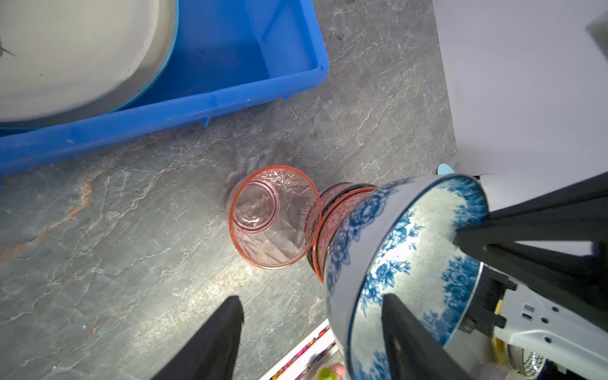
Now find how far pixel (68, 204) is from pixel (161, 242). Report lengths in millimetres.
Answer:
77 mm.
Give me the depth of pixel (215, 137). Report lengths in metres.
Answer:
0.239 m.
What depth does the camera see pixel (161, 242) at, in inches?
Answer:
8.6 in.
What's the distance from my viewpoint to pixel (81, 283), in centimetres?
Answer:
19.1 cm.
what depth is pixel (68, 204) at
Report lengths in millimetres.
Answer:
185 mm.
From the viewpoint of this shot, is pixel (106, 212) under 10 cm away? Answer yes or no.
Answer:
No.
